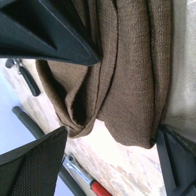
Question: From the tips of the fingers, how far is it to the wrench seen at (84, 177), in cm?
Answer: 27.7 cm away.

